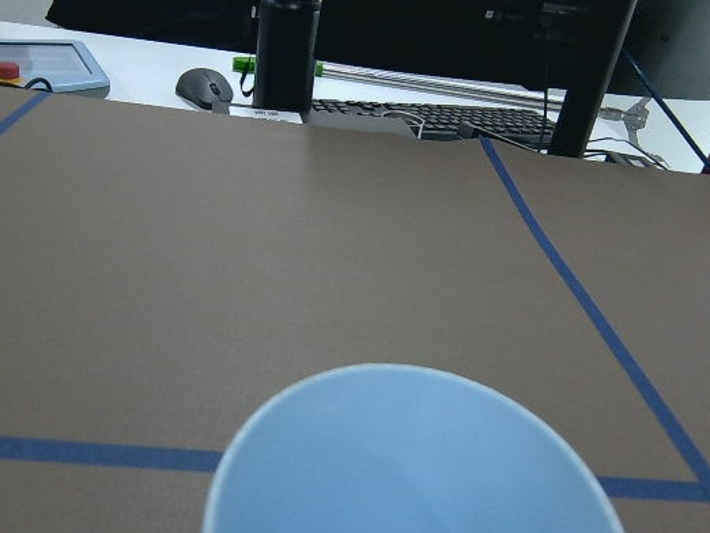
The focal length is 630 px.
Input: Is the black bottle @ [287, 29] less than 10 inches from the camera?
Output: No.
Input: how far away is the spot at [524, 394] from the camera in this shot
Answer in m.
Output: 0.293 meters.
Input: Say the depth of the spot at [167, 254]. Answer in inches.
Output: 13.6 inches.
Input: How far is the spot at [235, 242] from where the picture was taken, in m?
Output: 0.368 meters.
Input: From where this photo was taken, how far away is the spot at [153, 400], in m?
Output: 0.252 meters.
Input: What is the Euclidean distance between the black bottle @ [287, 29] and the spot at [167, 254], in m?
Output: 0.405 meters.
